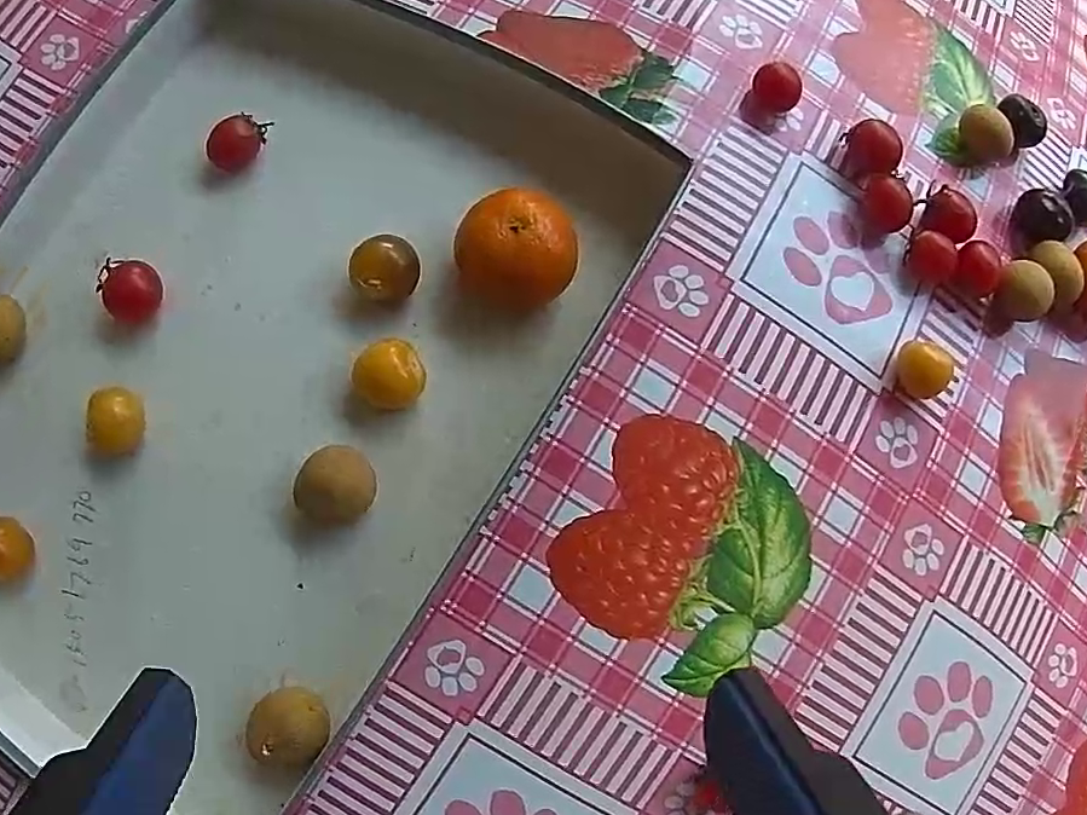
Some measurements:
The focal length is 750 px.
**Question:** Starting at the orange near (515, 243) and applying the offset to the red tomato near (133, 287) twice, on which side of the red tomato near (133, 287) do you land, left or right?
**Answer:** Left.

**Question:** If a divider were set up midway between the red tomato near (133, 287) and the orange near (515, 243), which compartment would the orange near (515, 243) end up in, from the camera's view: right or left?
**Answer:** Right.

